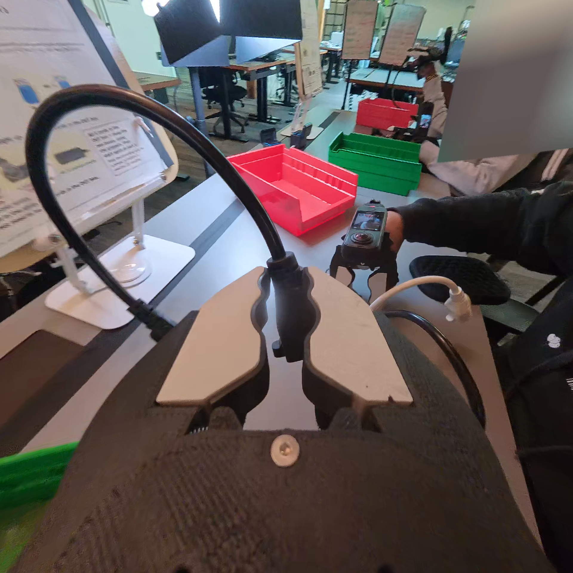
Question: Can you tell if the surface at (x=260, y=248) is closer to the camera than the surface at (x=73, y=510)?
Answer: No

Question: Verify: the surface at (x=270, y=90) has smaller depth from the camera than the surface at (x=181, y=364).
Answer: No

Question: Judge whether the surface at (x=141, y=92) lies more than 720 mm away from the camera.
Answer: No

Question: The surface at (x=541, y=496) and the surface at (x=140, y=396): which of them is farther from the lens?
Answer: The surface at (x=541, y=496)

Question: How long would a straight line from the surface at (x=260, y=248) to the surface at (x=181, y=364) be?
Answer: 488 mm

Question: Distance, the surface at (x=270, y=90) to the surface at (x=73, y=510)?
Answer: 5975 mm

